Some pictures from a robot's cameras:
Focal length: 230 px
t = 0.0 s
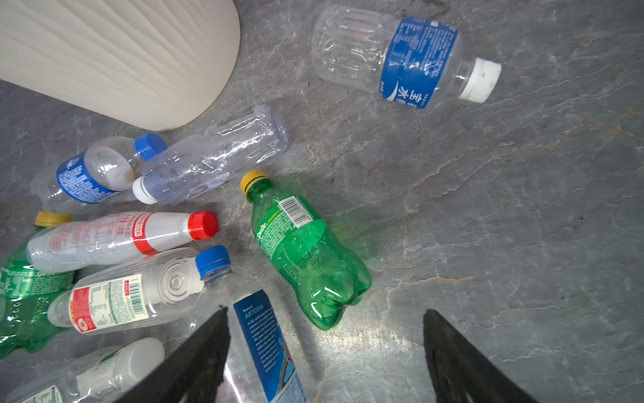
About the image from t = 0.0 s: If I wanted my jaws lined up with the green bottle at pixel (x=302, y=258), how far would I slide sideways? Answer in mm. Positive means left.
16
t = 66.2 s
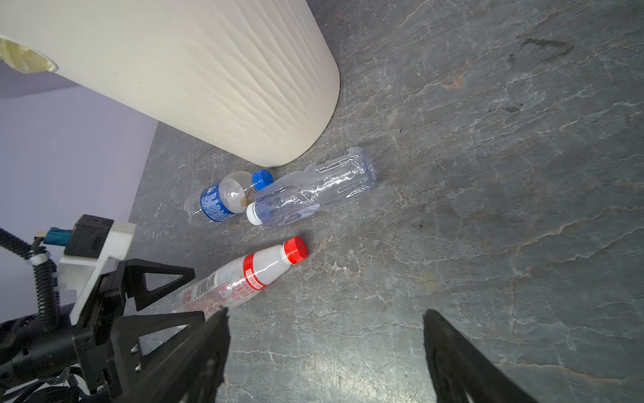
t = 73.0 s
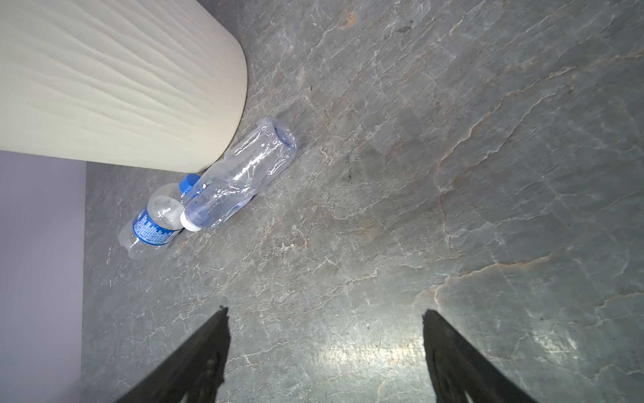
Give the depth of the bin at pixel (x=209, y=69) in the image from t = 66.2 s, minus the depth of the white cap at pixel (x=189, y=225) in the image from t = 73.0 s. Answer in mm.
-88
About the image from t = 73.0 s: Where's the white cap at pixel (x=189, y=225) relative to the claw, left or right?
left
